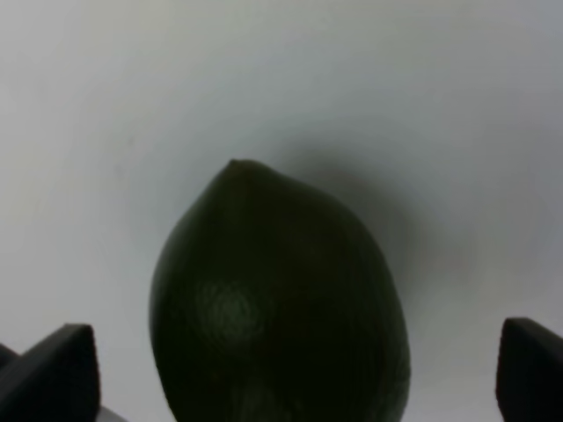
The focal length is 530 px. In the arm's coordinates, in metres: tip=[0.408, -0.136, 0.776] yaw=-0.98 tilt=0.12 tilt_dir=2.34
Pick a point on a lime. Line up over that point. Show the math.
Lime: pixel (281, 300)
Where the gripper would land: (294, 344)
Offset right in the picture ≈ -0.002 m
Offset up in the picture ≈ 0.019 m
Picture right, in the arm's axes = (cos(yaw), sin(yaw)) = (cos(-0.98), sin(-0.98)) = (0.557, -0.830)
Picture up, in the arm's axes = (-sin(yaw), cos(yaw)) = (0.830, 0.557)
Move = offset right * picture right + offset up * picture up = -0.002 * (0.557, -0.830) + 0.019 * (0.830, 0.557) = (0.015, 0.012) m
Goal = tip + move = (0.408, -0.136) + (0.015, 0.012) = (0.423, -0.124) m
Distance to move = sqrt(0.015^2 + 0.012^2) = 0.019 m
Lined up to begin with (within 0.02 m)? 0.019 < 0.02, so yes
